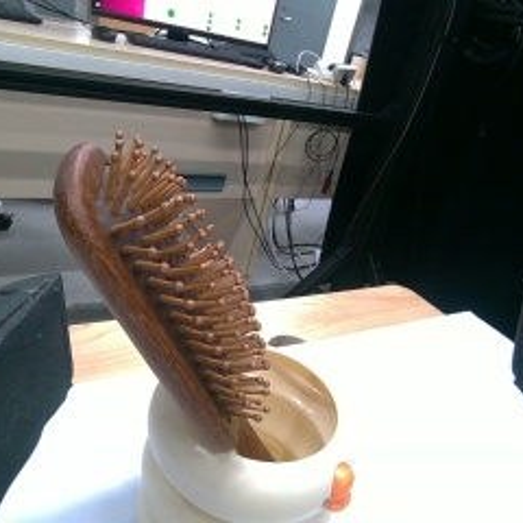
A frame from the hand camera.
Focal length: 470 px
How long is it, the wooden hairbrush? Measure in centimeters. Just the number. Answer: 11.5
How far from the camera would you say the wooden hairbrush is? Measure in centimeters. Just the number. Answer: 14.9
